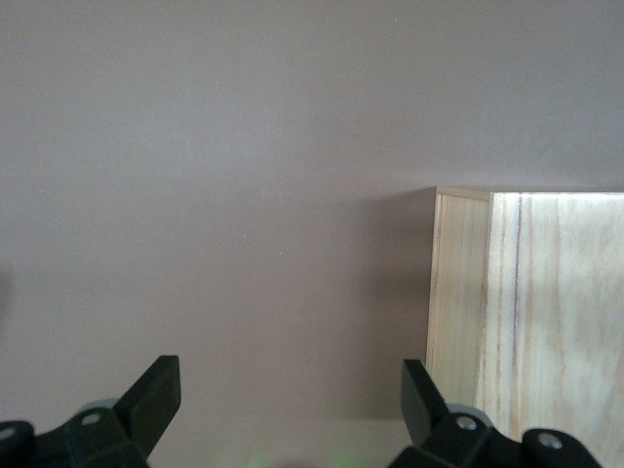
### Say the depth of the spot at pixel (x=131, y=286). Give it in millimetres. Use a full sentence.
The spot at pixel (x=131, y=286) appears at a camera distance of 638 millimetres.

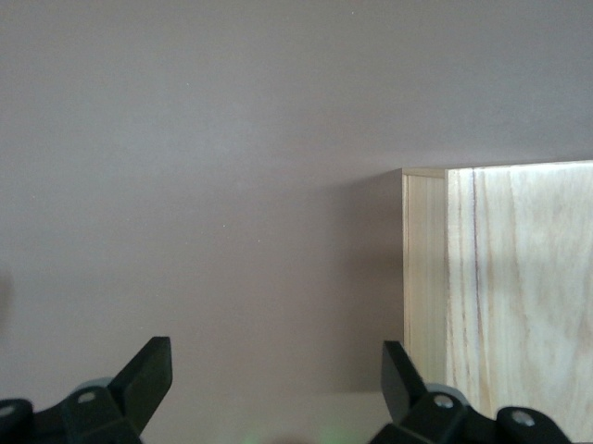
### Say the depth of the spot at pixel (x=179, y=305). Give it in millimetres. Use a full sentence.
The spot at pixel (x=179, y=305) appears at a camera distance of 649 millimetres.

